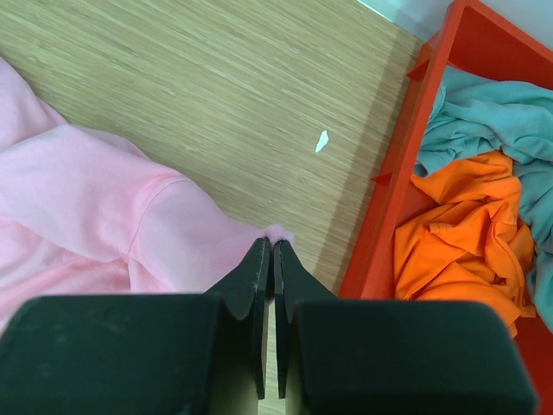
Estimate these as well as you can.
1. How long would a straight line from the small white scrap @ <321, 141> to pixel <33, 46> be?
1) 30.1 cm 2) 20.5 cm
1
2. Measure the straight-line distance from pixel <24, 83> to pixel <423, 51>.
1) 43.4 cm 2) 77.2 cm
1
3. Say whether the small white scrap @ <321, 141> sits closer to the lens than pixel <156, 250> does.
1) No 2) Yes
1
